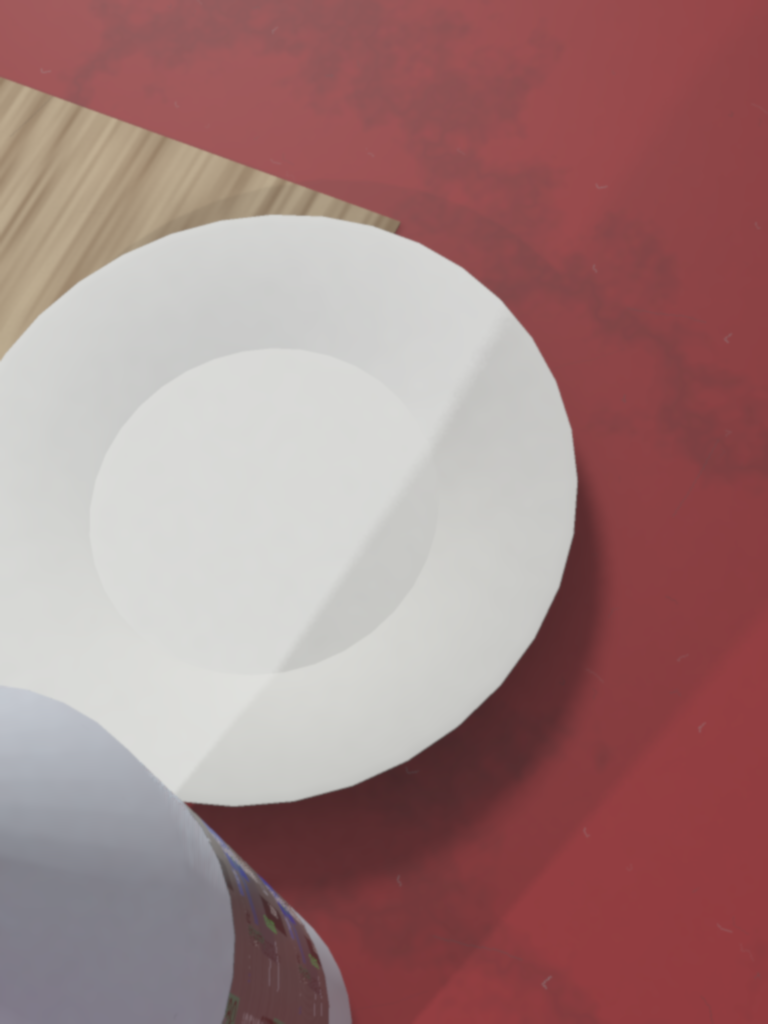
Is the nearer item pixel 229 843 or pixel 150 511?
pixel 229 843

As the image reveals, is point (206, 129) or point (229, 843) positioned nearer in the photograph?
point (229, 843)

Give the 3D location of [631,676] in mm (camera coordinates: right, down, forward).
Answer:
(67, 45, 438)

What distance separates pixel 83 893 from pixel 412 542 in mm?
243

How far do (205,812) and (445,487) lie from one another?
113 millimetres

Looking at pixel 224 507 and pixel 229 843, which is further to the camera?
pixel 224 507

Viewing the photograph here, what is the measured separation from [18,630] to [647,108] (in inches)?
9.91

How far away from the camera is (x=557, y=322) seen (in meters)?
0.48

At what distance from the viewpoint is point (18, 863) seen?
0.694ft

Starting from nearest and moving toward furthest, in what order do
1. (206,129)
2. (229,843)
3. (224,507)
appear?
(229,843)
(224,507)
(206,129)

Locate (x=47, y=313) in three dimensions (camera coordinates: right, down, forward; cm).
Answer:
(-10.1, -6.0, 48.4)

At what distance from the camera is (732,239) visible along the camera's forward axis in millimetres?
487

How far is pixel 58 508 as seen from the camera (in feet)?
1.54

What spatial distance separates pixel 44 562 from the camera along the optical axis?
460 millimetres

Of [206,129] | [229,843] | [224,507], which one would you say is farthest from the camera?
[206,129]

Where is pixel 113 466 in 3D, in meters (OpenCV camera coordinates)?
(-0.080, -0.013, 0.476)

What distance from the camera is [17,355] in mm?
480

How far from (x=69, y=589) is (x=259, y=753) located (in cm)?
7.7

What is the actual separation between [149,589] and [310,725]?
6.5 cm

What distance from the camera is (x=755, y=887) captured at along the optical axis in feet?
1.35

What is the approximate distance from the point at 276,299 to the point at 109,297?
50 millimetres

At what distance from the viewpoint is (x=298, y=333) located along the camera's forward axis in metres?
0.48

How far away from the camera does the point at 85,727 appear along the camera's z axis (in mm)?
249
